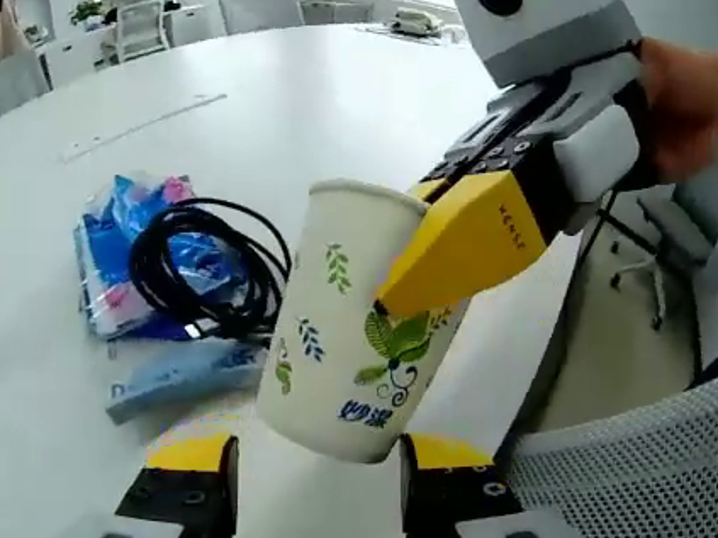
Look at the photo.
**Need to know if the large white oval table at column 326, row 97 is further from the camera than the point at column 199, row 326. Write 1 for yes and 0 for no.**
1

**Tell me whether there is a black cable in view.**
Yes, there is a black cable in view.

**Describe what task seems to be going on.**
A yellow-tipped gripper seems to be holding and moving a patterned paper cup above the table.

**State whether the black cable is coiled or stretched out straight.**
The black cable is coiled into loops.

